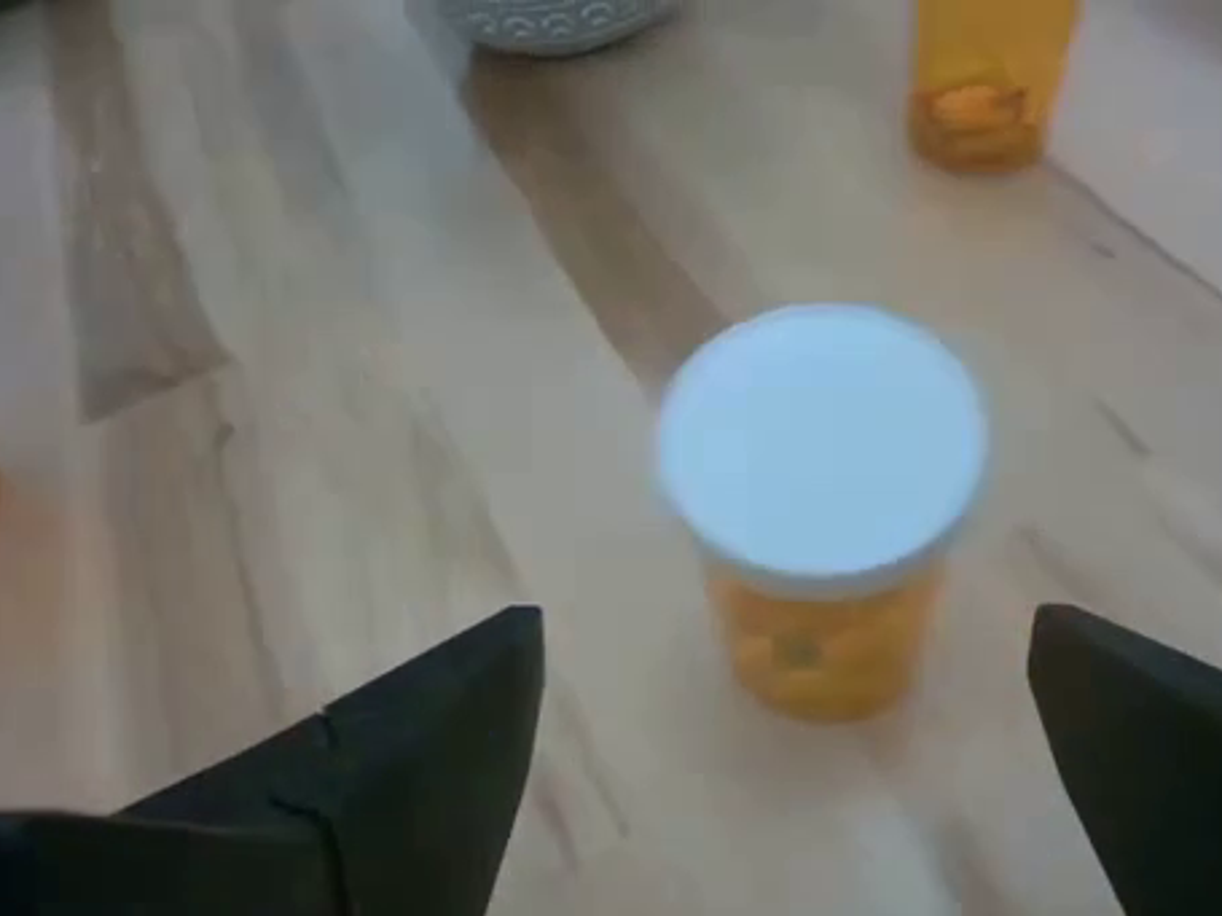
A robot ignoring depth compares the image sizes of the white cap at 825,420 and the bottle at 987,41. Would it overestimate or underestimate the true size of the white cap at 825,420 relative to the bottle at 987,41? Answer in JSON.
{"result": "overestimate"}
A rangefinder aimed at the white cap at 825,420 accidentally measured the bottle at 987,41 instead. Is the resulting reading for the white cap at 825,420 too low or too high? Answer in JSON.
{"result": "too high"}
